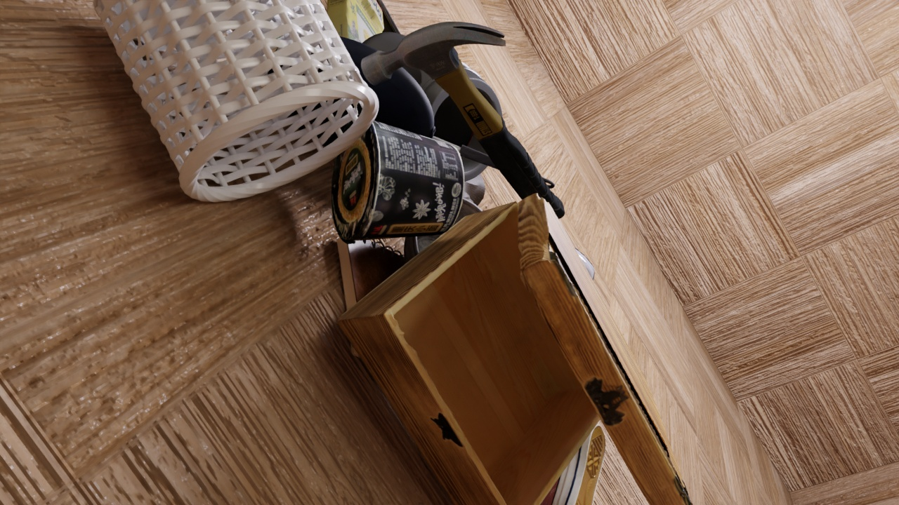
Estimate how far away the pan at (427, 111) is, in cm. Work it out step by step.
Endpoints: (345, 44), (554, 186)
Physical span ≈ 29.2 cm
Apparent span = sqrt((554 - 345)^2 + (186 - 44)^2) = 253 px
Focal length ≈ 640 px
Depth = focal length * physical span / apparent span = 640 * 29.2 / 253 = 73.9 cm
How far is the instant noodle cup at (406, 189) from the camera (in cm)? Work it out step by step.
Endpoints: (332, 180), (464, 180)
Physical span ≈ 14.4 cm
Apparent span = 464 - 332 = 132 px
Depth = focal length * physical span / apparent span = 640 * 14.4 / 132 = 69.8 cm
